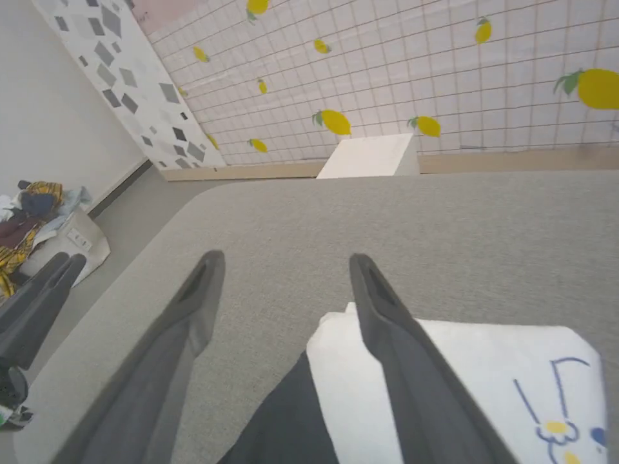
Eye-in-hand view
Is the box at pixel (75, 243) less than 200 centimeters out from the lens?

yes

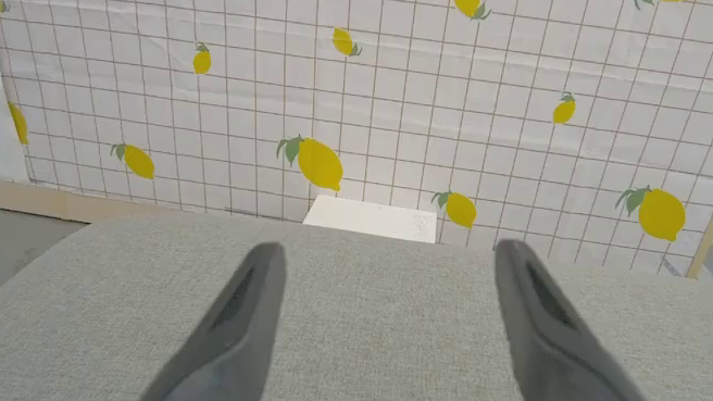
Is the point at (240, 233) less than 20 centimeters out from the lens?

no

